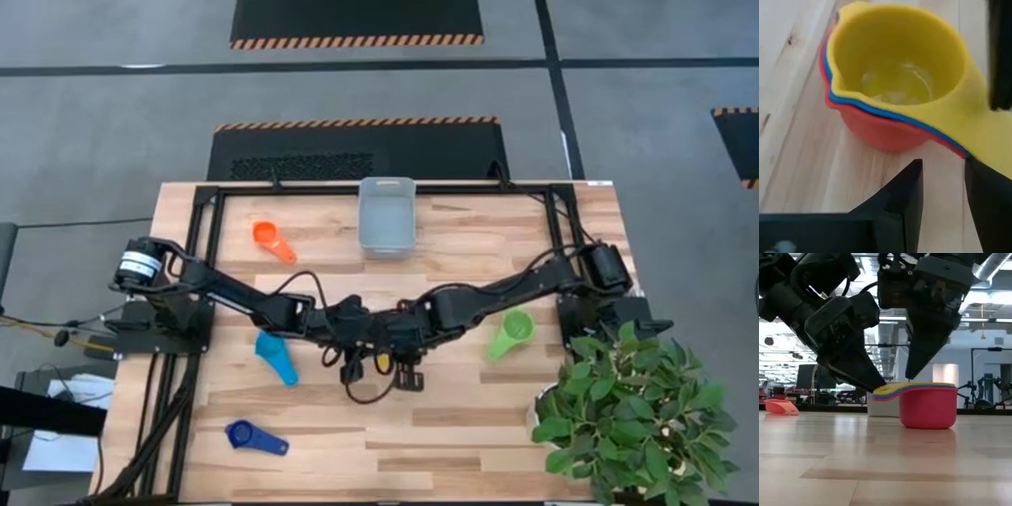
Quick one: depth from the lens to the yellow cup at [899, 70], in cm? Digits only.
15.5
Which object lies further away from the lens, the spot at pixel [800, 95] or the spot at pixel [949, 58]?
spot at pixel [800, 95]
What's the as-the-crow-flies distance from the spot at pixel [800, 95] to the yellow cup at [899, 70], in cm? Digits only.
7.7
